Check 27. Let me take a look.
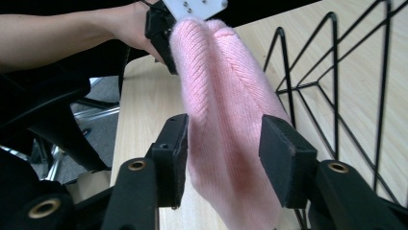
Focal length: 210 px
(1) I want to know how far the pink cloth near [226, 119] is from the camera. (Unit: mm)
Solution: 141mm
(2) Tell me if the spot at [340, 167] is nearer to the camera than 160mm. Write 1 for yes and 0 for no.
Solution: 1
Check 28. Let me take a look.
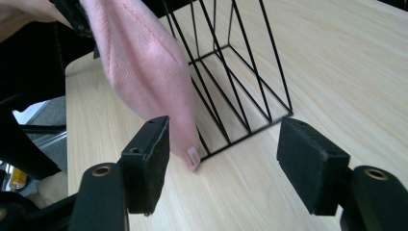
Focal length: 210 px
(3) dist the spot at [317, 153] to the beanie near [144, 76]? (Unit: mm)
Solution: 152mm
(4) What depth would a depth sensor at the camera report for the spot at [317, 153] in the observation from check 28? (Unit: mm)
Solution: 73mm
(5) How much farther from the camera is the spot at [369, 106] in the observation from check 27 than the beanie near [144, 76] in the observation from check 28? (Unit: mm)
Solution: 87mm
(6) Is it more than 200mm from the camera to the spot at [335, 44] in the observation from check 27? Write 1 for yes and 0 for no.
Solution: 0
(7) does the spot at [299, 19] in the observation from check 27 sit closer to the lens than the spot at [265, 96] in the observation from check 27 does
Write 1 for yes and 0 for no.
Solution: 0
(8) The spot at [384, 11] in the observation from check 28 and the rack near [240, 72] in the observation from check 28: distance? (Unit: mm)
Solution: 252mm
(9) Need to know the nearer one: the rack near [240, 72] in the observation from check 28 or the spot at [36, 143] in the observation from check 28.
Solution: The rack near [240, 72] in the observation from check 28
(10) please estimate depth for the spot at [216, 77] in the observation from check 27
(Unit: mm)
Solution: 139mm
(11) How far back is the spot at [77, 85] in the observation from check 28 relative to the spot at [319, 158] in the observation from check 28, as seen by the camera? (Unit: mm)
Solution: 370mm
